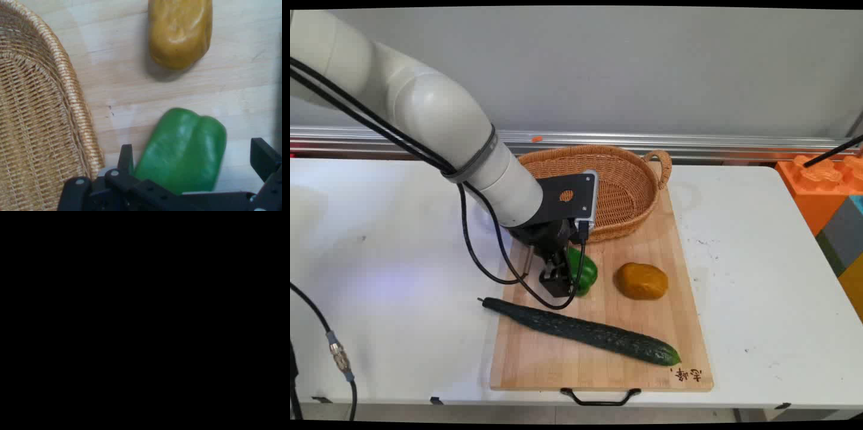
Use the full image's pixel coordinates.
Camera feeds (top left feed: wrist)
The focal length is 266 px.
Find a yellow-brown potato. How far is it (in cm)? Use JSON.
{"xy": [179, 31], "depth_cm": 22.5}
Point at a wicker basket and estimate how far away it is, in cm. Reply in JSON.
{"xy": [39, 123], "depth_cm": 29.7}
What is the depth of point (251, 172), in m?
0.26
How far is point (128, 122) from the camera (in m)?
0.28
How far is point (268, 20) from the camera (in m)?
0.26
